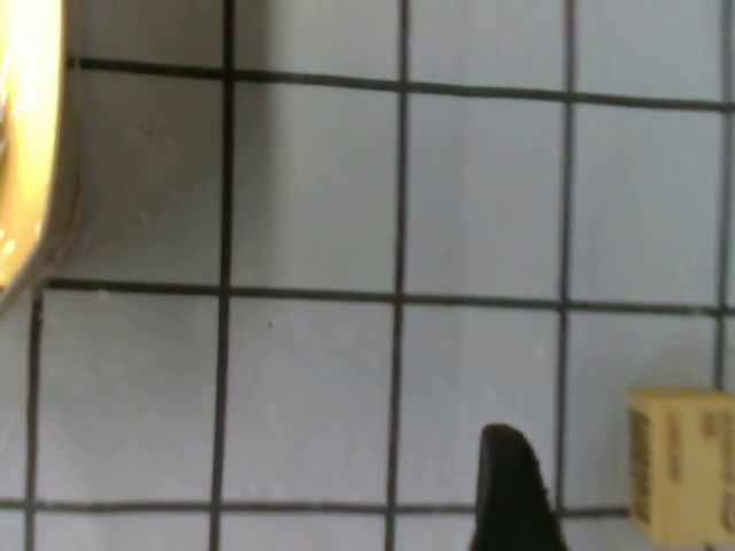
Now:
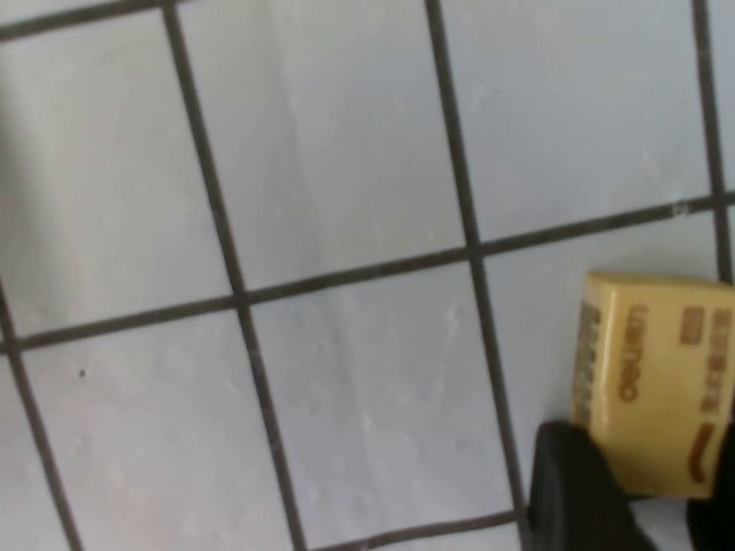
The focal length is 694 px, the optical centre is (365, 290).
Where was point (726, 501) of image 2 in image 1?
on the gripper
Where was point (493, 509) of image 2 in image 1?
hidden
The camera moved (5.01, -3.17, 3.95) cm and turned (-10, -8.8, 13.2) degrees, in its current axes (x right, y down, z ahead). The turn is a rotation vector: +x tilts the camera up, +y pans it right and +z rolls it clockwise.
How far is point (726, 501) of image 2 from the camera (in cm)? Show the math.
Match in image 1: it moves with the camera, so can't triangulate
Depth ≈ 10.8 cm
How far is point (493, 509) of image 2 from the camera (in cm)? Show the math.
Match in image 1: hidden, so can't triangulate
Depth ≈ 12.6 cm
